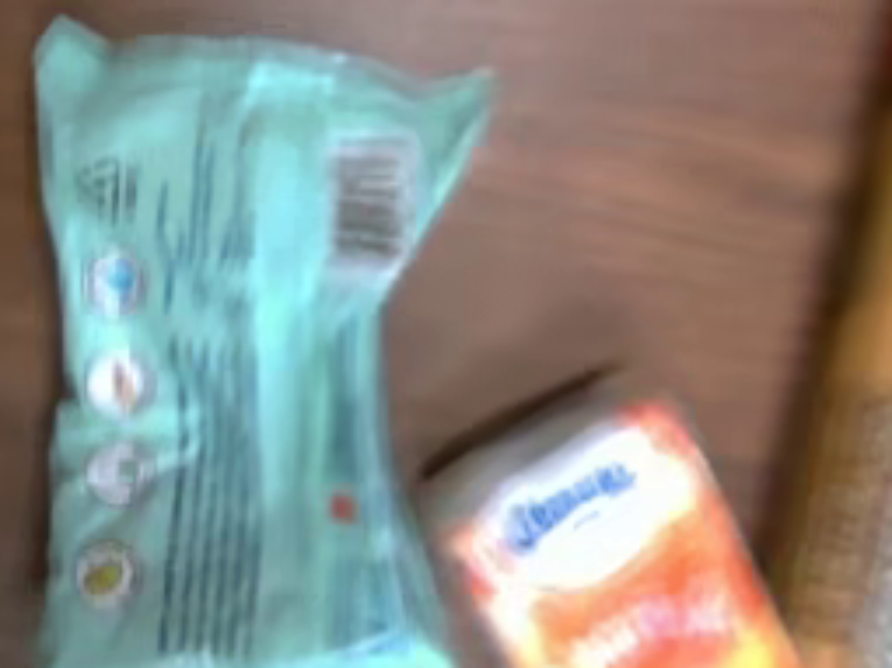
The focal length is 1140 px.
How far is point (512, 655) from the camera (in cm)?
22.2
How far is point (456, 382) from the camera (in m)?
0.24
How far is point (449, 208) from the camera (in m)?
0.24
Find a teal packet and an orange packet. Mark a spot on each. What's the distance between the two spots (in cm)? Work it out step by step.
Teal packet: at (257, 162), depth: about 20.6 cm
Orange packet: at (589, 536), depth: about 22.0 cm
Difference in the image plane: about 9.5 cm
Depth difference = 22.0 - 20.6 = 1.4 cm
Straight-line distance = sqrt(difference in the image plane^2 + depth difference^2) = sqrt(9.5^2 + 1.4^2) = 9.6 cm
